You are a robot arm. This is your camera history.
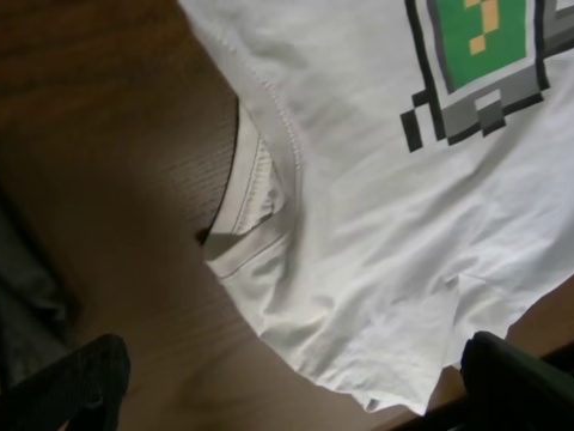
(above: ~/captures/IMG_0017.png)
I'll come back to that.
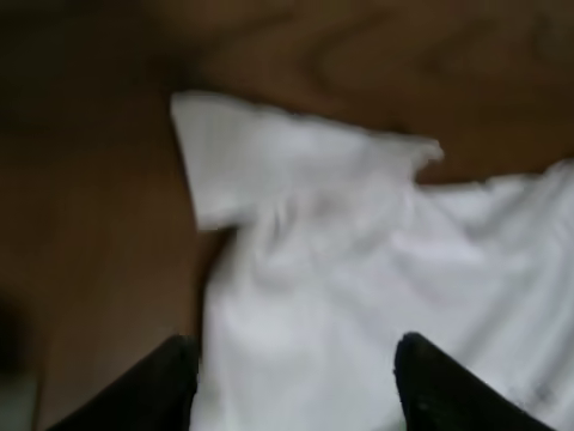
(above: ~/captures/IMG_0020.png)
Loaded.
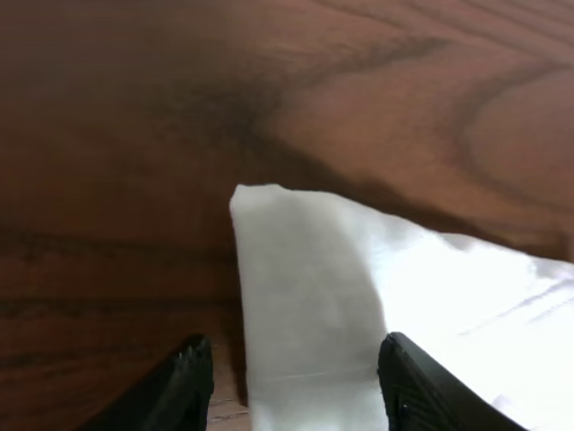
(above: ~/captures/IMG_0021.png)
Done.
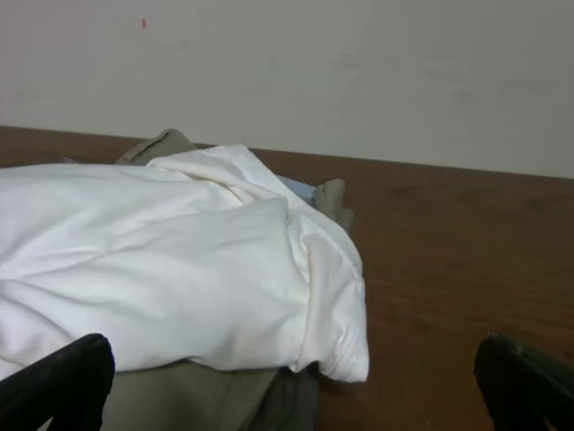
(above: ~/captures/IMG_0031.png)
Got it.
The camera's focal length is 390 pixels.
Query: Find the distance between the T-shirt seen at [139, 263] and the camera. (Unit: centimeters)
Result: 21.2 cm.
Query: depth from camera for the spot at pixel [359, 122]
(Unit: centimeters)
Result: 59.4 cm.
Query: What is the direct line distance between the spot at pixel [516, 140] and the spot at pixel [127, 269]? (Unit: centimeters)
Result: 61.6 cm.
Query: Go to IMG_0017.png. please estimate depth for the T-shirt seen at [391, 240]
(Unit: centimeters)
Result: 26.9 cm.
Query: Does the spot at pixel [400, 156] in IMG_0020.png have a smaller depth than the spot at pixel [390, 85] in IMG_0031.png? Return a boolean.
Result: True
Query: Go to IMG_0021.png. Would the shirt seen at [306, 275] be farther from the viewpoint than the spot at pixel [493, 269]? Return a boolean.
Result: False
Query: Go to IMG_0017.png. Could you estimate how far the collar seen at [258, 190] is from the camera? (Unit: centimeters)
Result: 23.0 cm.
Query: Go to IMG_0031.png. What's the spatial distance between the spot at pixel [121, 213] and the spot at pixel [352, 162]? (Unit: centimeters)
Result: 42.3 cm.
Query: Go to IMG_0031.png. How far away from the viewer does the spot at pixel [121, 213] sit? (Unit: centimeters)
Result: 25.1 cm.
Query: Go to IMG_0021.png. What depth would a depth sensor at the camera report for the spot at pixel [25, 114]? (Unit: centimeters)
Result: 9.5 cm.
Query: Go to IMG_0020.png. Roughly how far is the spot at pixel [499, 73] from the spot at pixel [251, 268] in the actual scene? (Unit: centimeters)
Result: 27.7 cm.
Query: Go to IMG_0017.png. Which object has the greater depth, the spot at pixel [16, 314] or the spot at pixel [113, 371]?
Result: The spot at pixel [16, 314].
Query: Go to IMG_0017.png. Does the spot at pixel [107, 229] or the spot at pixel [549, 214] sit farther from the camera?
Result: The spot at pixel [549, 214].
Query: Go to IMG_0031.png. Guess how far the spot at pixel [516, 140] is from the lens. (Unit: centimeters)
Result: 60.4 cm.
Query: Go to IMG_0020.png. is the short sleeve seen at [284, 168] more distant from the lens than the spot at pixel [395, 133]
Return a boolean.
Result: False
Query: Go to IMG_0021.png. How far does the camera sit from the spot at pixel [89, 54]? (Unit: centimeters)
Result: 10.1 cm.
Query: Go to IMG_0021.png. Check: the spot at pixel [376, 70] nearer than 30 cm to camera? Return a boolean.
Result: True
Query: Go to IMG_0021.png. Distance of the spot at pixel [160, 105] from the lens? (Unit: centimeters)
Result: 10.8 cm.
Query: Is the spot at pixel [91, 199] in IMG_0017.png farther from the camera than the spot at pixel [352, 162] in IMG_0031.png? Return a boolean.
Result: False
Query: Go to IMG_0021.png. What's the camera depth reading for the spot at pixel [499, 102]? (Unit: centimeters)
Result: 17.0 cm.
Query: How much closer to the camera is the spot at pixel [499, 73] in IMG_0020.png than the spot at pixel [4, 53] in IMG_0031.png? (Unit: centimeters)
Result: 22.0 cm.
